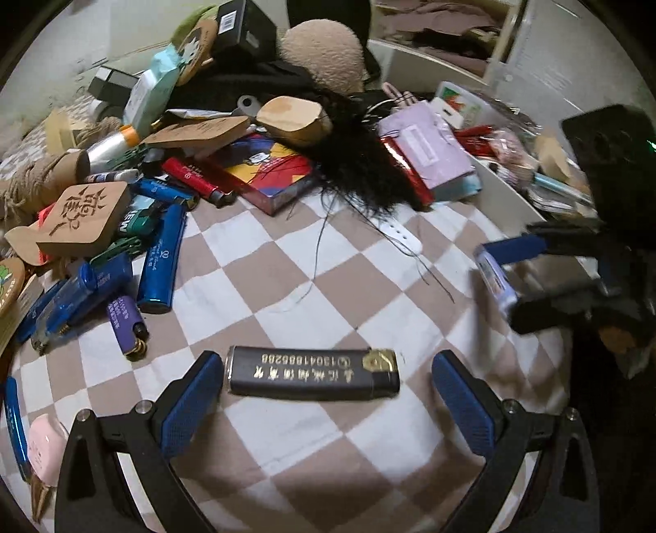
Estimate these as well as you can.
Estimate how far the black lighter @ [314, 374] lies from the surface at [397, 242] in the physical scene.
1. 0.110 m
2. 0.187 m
1. 0.110 m
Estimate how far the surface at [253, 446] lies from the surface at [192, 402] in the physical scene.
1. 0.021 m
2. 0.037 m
2. 0.037 m
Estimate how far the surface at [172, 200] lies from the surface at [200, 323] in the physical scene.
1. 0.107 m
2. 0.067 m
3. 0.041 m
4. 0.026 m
1. 0.107 m
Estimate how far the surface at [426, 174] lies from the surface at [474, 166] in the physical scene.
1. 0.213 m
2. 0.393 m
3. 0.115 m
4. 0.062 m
4. 0.062 m
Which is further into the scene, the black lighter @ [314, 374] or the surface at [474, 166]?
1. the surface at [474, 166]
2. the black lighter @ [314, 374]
1. the surface at [474, 166]
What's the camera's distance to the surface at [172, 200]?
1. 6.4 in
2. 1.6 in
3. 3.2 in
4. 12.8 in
1. 6.4 in
